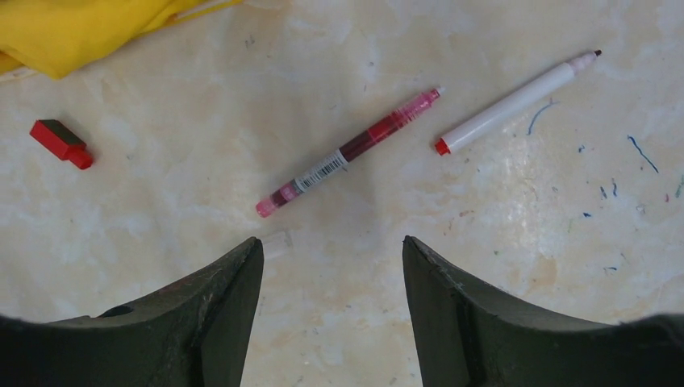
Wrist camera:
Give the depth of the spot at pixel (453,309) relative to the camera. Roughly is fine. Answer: approx. 85 millimeters
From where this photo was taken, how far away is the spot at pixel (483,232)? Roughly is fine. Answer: approx. 192 millimeters
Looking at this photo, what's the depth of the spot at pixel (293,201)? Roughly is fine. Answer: approx. 202 millimeters
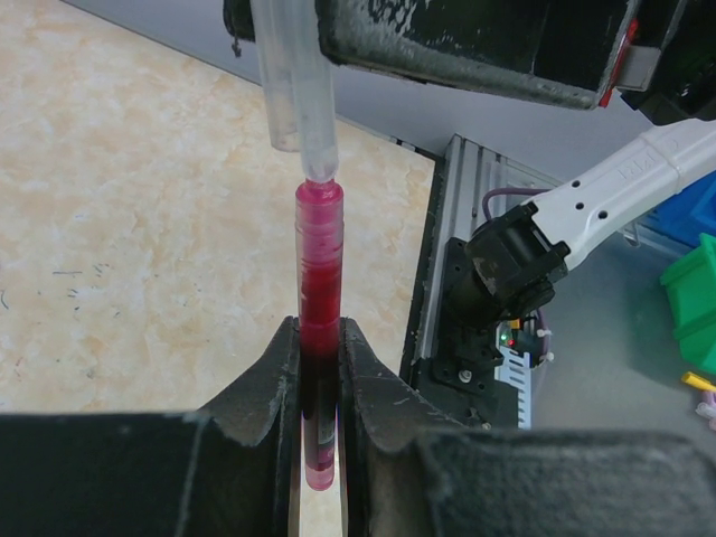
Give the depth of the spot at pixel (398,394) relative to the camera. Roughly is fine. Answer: approx. 92 millimeters
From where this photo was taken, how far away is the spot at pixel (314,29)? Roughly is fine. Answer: approx. 69 millimeters
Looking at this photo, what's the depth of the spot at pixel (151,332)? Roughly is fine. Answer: approx. 423 millimeters
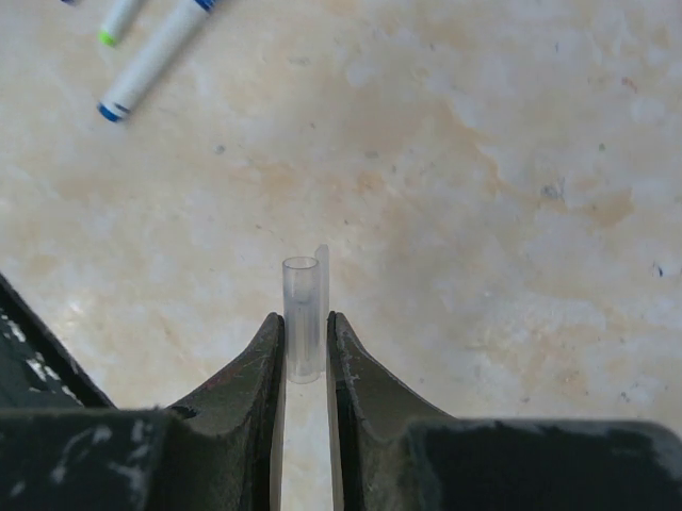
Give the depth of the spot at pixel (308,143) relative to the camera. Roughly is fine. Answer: approx. 241 millimeters
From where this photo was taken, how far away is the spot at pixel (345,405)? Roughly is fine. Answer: approx. 79 millimeters
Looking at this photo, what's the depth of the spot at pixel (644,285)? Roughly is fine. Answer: approx. 214 millimeters
